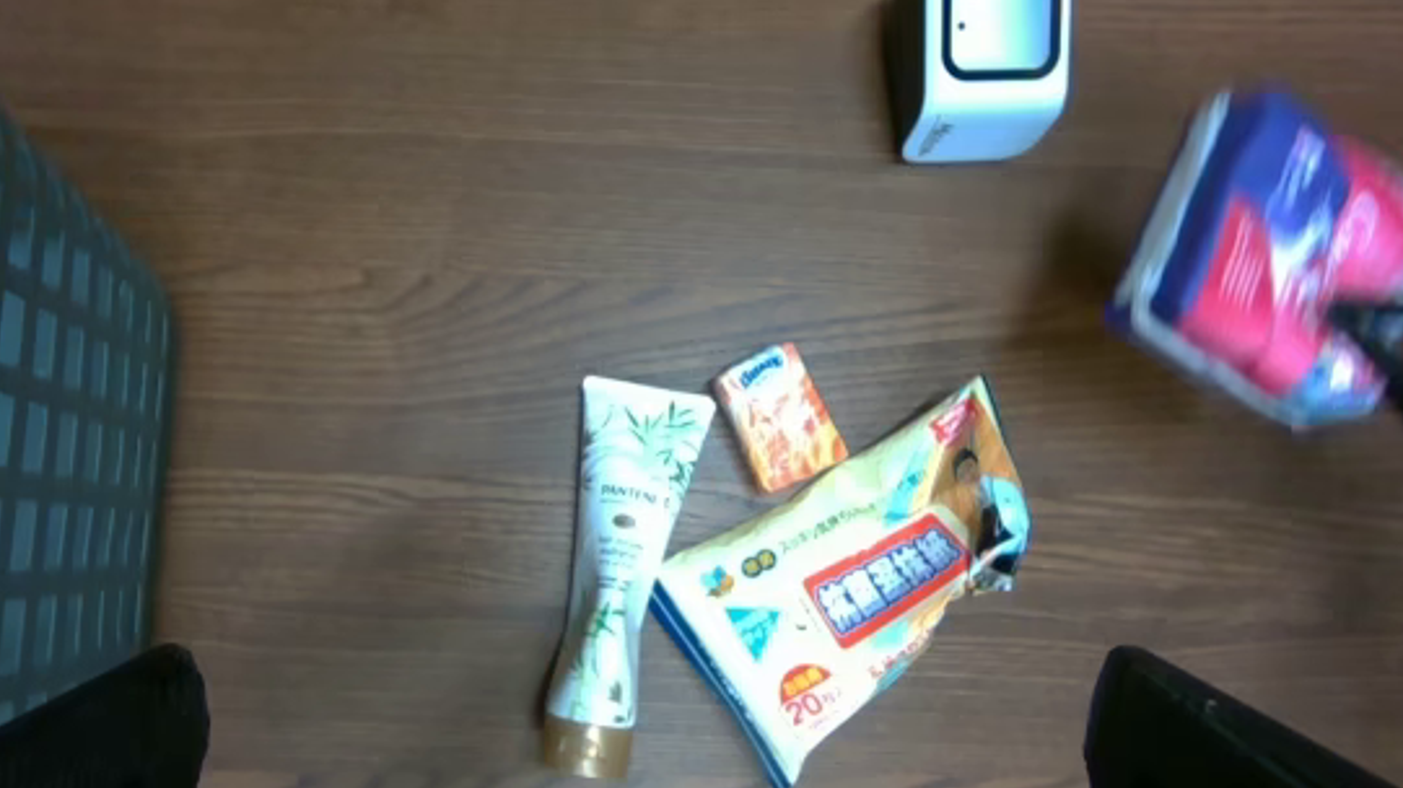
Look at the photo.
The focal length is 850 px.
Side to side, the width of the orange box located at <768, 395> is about 0.052 metres.
